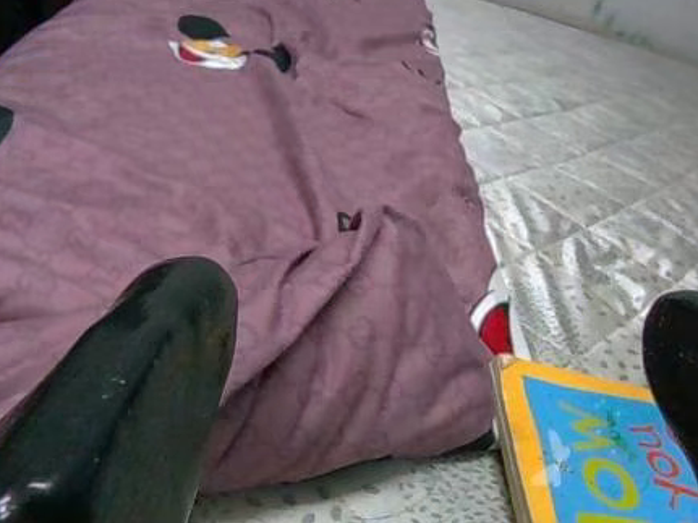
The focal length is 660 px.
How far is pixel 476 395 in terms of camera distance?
1.120 ft

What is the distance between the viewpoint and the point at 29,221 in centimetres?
35.5

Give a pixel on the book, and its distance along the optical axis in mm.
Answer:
[609, 522], 314 mm

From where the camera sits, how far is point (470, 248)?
445mm

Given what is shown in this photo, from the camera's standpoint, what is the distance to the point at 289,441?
0.269 meters

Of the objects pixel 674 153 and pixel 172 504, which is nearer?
pixel 172 504

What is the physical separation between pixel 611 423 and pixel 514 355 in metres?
0.068

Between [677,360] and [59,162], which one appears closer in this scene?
[677,360]

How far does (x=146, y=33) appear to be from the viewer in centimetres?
67.6

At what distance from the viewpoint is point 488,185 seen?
0.632 meters

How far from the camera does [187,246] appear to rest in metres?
0.375

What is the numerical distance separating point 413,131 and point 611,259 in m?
0.213

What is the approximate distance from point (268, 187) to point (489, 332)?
189 mm

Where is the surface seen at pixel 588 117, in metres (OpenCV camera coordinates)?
(0.334, -0.201, 0.894)

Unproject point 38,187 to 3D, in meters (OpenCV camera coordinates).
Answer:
(-0.178, -0.043, 0.394)

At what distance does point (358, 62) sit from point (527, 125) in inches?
9.03

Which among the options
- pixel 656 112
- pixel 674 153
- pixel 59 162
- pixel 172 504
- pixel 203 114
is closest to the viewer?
pixel 172 504

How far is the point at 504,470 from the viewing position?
0.346 meters
